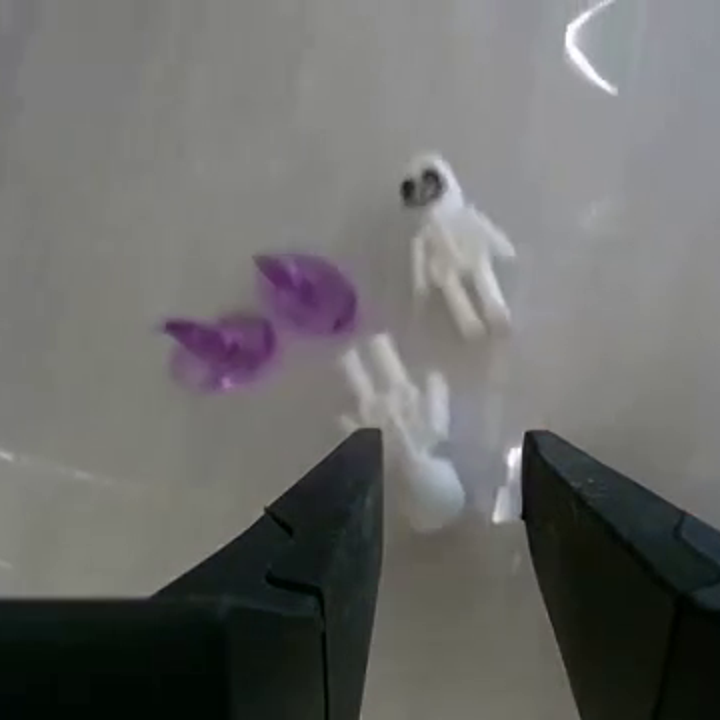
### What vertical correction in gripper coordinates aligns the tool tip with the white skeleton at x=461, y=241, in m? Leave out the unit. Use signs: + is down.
-0.034

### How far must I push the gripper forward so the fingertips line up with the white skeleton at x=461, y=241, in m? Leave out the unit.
0.023

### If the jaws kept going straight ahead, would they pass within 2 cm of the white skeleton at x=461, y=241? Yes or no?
no

